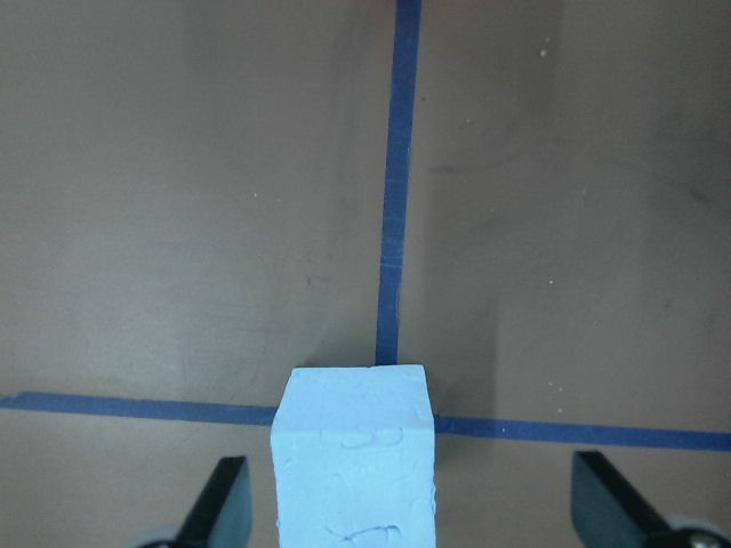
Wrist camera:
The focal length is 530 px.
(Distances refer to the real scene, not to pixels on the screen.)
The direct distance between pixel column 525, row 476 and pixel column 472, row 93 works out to 7.1 inches.
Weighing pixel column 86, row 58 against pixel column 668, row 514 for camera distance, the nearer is pixel column 86, row 58.
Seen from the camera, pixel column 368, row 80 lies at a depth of 8.6 inches.
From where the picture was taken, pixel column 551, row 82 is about 8.5 inches away.
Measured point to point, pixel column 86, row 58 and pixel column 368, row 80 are 4.6 inches apart.
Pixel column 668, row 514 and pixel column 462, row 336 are 5.5 inches apart.
